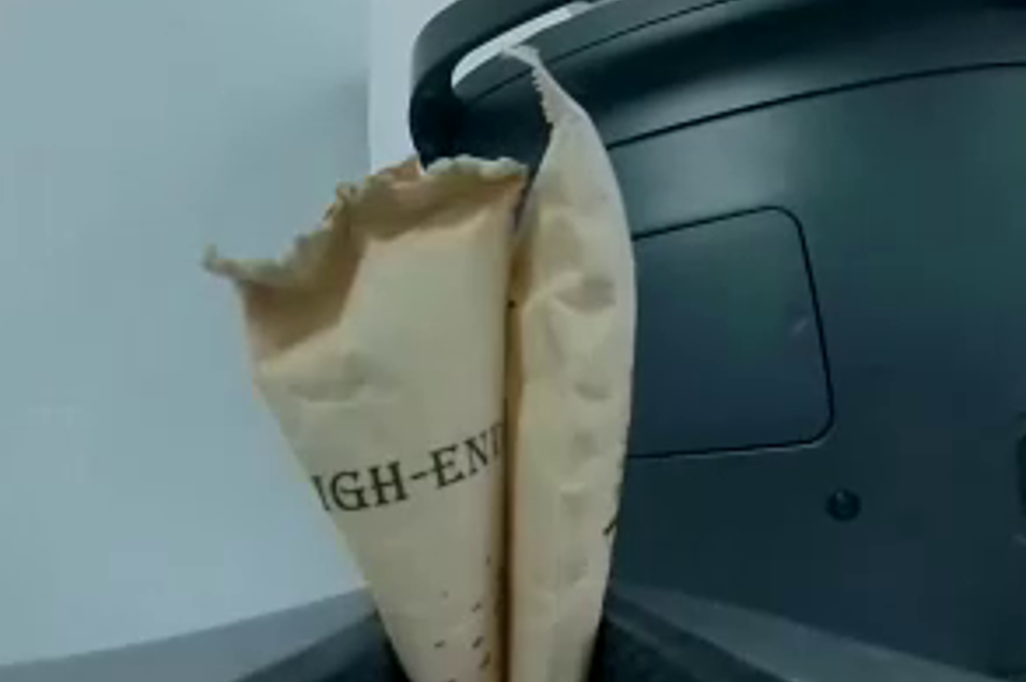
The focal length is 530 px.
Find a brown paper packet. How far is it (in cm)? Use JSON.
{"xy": [569, 260], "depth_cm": 7.3}
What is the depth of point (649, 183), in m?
0.293
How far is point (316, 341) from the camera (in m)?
0.069
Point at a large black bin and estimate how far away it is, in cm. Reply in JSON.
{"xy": [873, 138], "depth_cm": 24.1}
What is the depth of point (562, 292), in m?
0.073
